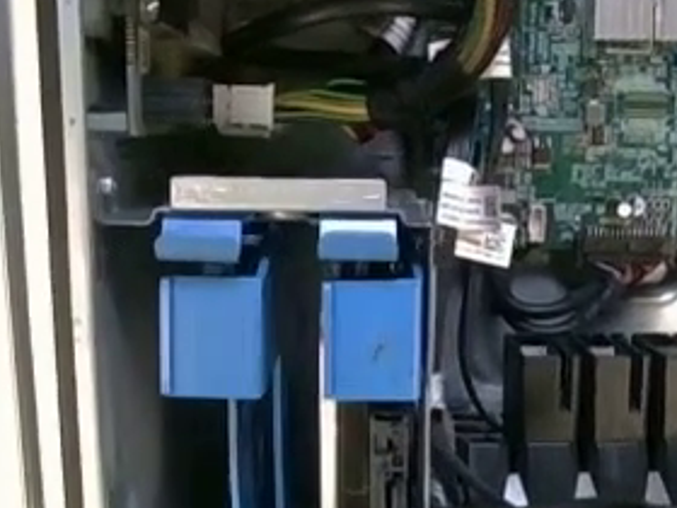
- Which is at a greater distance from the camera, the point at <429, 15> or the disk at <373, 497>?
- The farther one is the point at <429, 15>.
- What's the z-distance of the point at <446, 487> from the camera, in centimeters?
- About 25 centimeters from the camera.
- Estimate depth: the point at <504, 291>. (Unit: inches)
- I'd estimate 13 inches.
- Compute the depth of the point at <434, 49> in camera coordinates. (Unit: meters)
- I'd estimate 0.28 meters.
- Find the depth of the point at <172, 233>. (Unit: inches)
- Its depth is about 8 inches.
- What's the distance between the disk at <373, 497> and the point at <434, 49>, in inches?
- Straight line: 5 inches.
